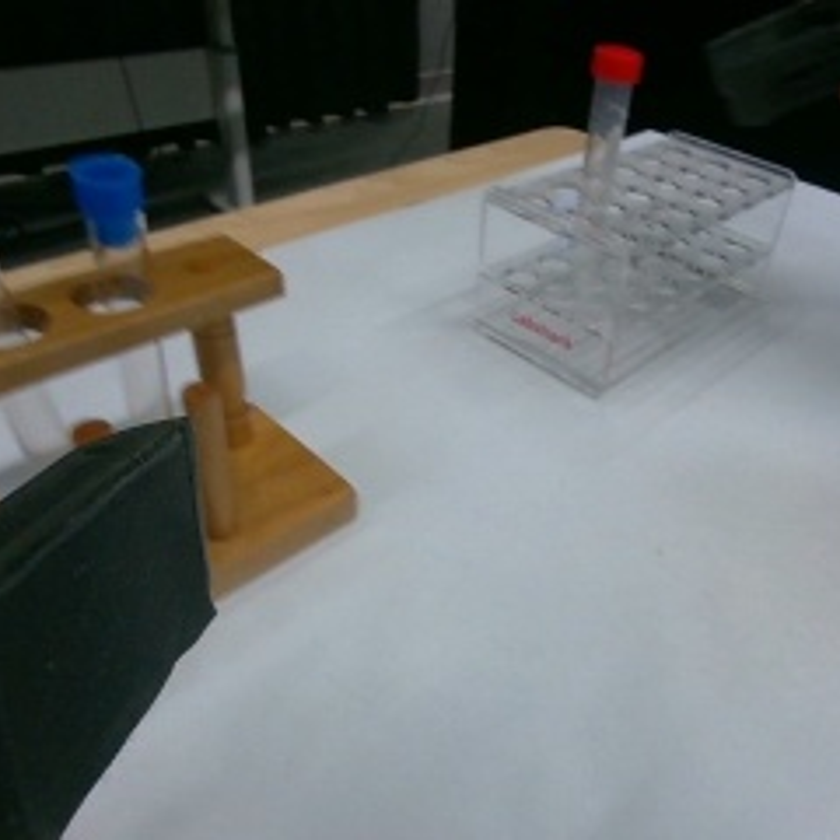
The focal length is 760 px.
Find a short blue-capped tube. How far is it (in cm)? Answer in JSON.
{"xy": [103, 173], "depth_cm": 20.1}
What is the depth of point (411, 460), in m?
0.303
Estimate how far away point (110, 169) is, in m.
0.201
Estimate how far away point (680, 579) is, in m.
0.265
